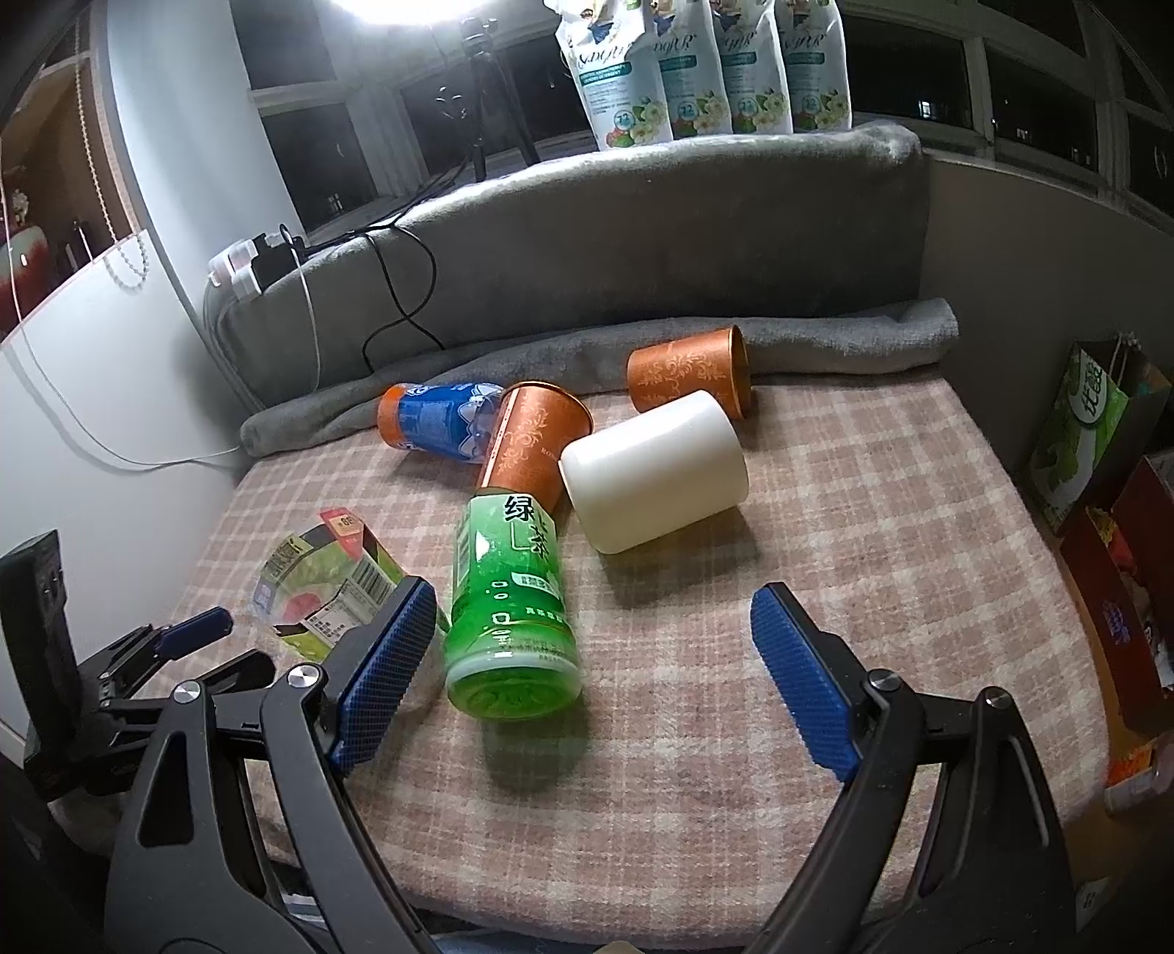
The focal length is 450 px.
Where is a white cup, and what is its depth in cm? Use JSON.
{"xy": [650, 475], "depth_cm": 23.7}
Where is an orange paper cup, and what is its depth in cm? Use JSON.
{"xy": [711, 362], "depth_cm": 29.9}
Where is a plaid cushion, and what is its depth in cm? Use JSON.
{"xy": [658, 813], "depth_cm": 16.0}
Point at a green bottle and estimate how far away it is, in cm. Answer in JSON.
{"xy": [511, 660], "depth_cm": 17.3}
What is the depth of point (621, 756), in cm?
18.5
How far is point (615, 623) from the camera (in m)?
0.24
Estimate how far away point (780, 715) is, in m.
0.18
